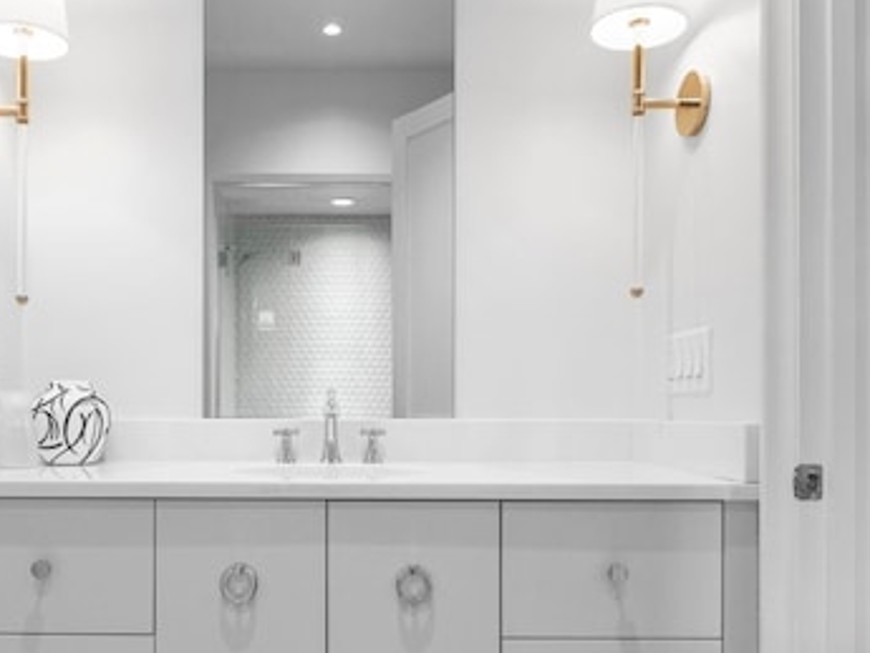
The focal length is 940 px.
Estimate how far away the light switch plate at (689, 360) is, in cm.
178.8
